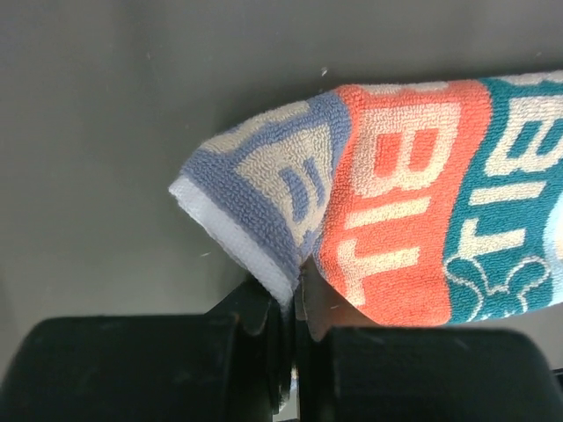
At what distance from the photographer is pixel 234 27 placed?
0.116 metres

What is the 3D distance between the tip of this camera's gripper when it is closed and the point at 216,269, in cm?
3.7

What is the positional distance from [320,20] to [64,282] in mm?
148

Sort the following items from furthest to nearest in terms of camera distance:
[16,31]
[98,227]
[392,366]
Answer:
[98,227] → [16,31] → [392,366]

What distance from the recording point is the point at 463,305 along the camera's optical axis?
0.574ft

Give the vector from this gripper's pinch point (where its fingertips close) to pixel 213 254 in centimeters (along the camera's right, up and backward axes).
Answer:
(-3.4, -0.1, -0.8)

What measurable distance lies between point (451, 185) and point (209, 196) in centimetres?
10.7

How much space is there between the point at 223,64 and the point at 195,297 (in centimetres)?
10.7

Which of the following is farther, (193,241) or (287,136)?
(193,241)

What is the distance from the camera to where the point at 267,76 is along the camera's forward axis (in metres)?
0.126

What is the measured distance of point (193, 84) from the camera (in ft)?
0.399

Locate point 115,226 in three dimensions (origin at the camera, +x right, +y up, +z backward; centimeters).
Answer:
(-7.0, -0.6, -14.0)

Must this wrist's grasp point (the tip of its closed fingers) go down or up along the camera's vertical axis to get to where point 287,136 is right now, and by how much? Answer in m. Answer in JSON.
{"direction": "up", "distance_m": 0.043}

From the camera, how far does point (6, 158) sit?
11.8 cm

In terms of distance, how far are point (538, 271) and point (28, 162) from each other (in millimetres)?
238

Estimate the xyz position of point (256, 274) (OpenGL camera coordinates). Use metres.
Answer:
(-0.009, -0.018, -0.100)

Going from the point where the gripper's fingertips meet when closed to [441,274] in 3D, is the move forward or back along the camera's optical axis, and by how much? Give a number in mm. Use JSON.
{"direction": "forward", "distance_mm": 21}

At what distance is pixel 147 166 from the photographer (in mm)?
131

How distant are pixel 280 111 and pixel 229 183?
1.32 inches

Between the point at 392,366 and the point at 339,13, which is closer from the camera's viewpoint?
the point at 392,366

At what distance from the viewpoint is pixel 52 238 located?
0.445ft

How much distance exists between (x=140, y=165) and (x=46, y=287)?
7.0cm

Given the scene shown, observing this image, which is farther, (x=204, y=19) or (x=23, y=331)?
(x=23, y=331)

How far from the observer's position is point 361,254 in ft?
0.503

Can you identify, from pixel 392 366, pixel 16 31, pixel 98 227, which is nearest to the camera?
pixel 392 366

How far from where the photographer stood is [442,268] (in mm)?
169

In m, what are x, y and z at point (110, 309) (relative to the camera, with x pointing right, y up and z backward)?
(-0.081, -0.045, -0.158)
